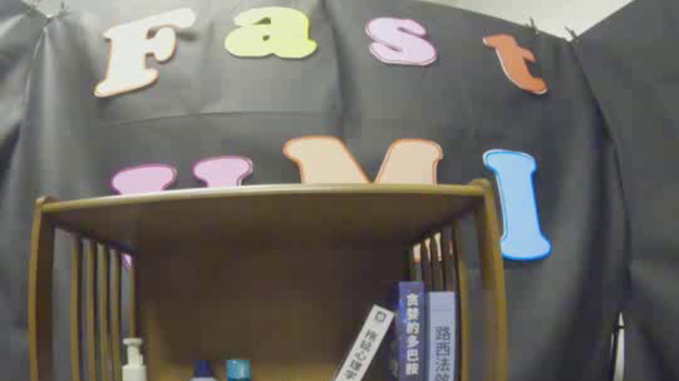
I want to know how far the thin white book @ (350, 374) is from the camera. In centimetres, please. Just the number.
53.1

distance camera the flat wooden top shelf @ (267, 198)
In centimetres, please. Just the number.
47.9

Verify: the point at (604, 356) has smaller depth from the camera than the white pump bottle @ (134, 371).
no

Give the depth of the point at (305, 107) relative to the camera. In centimetres, please. Just the number.
94.1

Length of the straight line joining the thin white book @ (350, 374) and the white pump bottle @ (134, 371) (centimetres)? Just the number.
36.5

So how far is the flat wooden top shelf @ (267, 198) from the point at (87, 206) (centimetres)? Just the number.
22.1

What is the distance between the camera and the point at (146, 67) (centimetres)? Just the number.
96.6

Which is nearer in depth, the point at (118, 52) or the point at (57, 122)?
point at (57, 122)

